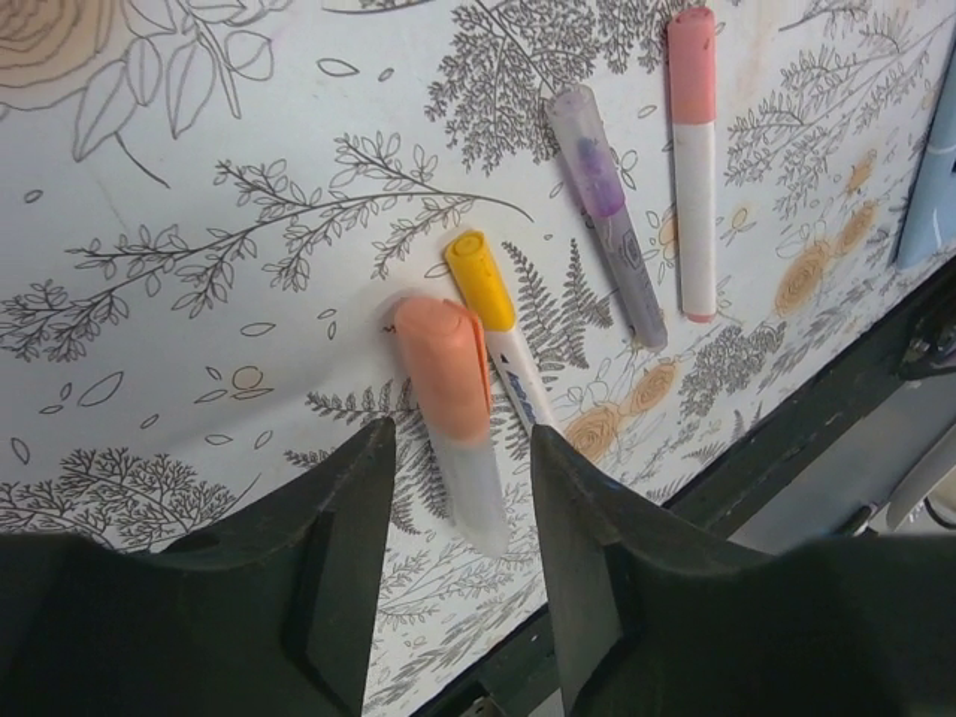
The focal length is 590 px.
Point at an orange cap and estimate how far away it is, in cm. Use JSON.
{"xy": [439, 335], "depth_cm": 15.3}
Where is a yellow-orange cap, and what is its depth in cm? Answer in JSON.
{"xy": [469, 257], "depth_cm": 15.8}
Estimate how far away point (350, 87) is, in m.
0.126
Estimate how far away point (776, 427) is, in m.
0.400
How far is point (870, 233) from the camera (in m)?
0.316
